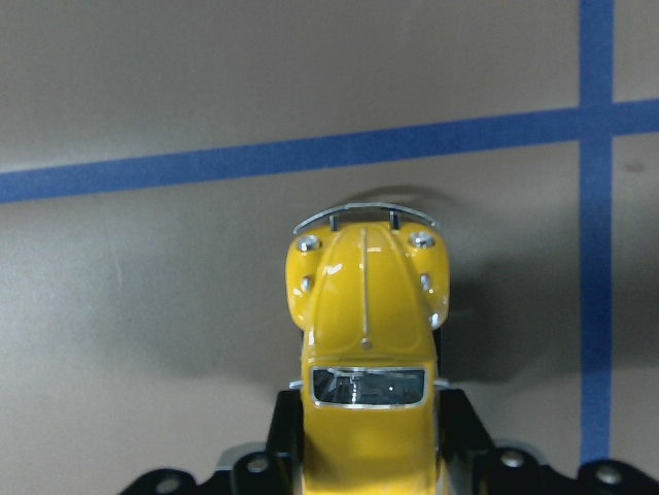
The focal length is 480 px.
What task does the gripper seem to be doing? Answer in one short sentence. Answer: The gripper seems to be picking up or placing a toy car on a surface marked with tape.
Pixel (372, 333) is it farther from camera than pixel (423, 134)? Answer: No
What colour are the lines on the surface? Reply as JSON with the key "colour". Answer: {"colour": "blue"}
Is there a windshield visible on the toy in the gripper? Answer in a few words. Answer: Yes, there is.
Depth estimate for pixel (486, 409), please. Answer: It's roughly 0.170 m from the lens.
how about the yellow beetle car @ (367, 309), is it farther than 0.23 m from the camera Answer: No
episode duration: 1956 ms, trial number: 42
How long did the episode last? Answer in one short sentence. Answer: The episode lasted 1956 ms.
